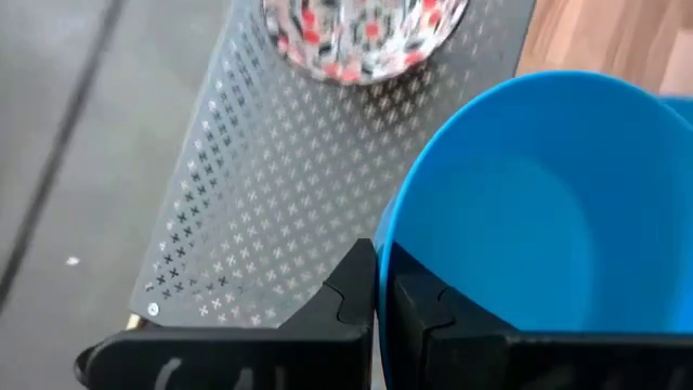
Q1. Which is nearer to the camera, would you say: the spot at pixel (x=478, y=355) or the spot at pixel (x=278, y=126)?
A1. spot at pixel (x=478, y=355)

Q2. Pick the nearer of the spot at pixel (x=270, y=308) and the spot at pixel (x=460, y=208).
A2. spot at pixel (x=460, y=208)

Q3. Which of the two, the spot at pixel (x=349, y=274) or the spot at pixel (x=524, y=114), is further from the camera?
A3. spot at pixel (x=524, y=114)

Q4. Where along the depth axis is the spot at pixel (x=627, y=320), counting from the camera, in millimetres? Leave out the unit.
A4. 132

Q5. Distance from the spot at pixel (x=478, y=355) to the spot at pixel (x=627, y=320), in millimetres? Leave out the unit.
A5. 128

